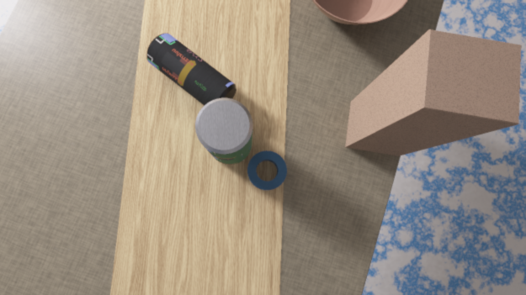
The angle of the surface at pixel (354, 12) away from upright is 90°.
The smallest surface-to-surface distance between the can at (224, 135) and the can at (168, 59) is 1.3 cm.
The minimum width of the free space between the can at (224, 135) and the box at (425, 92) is 14.5 cm.
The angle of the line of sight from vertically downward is 10°.
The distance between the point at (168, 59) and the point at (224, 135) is 16.7 cm.
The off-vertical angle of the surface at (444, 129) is 0°.
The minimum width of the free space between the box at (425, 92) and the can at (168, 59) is 18.0 cm.
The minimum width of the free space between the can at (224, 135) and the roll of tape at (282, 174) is 0.8 cm.
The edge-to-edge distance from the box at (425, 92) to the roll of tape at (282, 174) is 10.0 cm.
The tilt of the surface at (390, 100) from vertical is 0°.
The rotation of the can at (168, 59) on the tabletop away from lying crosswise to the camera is 38°.
